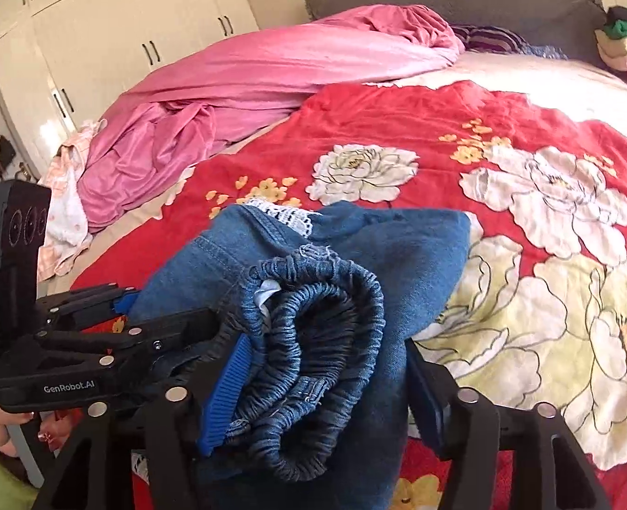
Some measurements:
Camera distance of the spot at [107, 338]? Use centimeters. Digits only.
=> 10.3
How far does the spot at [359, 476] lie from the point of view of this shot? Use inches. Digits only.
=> 3.0
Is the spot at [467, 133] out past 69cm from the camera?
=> no
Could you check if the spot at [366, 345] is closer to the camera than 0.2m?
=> yes
